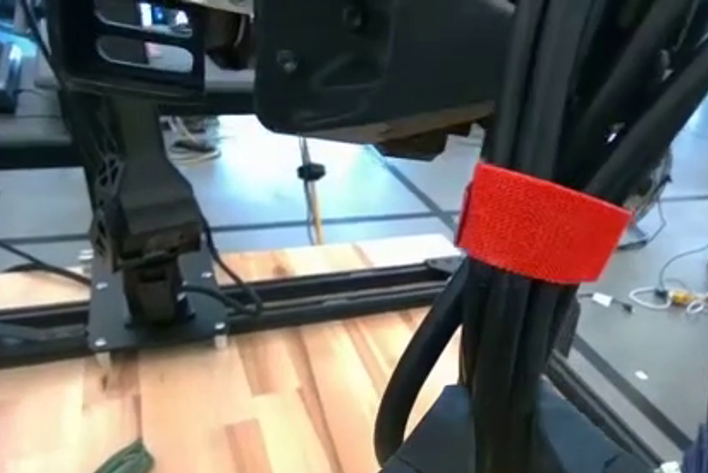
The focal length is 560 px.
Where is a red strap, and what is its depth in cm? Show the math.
Location: (543, 224)
Endpoints: (462, 204), (611, 254)
Size in the image = √((611 − 462)² + (254 − 204)²) = 157 px
Real size ≈ 2.5 cm
Depth = focal length × real size / size in the image = 560 × 2.5 / 157 = 8.9 cm
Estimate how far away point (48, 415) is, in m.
0.46
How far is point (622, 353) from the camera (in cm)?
216.5
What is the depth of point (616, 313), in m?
2.42
